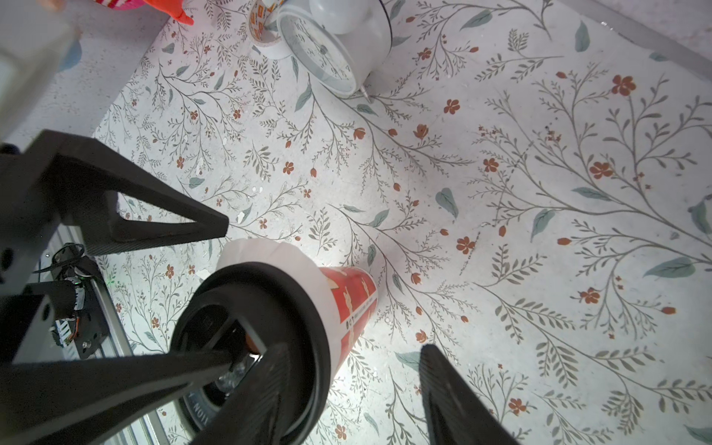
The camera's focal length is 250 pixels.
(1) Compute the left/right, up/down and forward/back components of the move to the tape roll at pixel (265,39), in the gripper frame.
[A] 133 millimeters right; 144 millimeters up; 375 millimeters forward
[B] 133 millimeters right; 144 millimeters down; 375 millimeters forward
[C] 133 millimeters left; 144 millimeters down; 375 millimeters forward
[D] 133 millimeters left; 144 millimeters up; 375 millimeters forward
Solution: [D]
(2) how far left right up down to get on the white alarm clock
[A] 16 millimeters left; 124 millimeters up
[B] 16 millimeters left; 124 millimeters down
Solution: [A]
